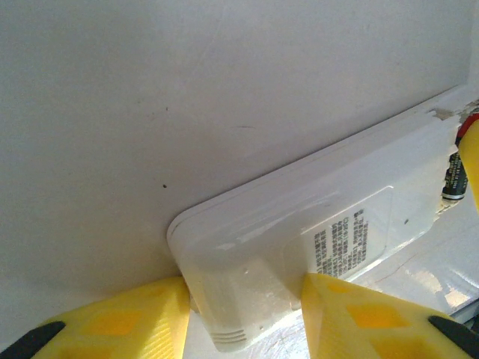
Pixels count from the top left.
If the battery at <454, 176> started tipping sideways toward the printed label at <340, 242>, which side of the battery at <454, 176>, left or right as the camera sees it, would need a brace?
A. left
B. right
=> A. left
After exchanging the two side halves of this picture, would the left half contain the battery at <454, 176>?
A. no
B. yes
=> B. yes
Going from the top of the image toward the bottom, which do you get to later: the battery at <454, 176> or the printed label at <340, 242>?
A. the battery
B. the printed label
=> B. the printed label
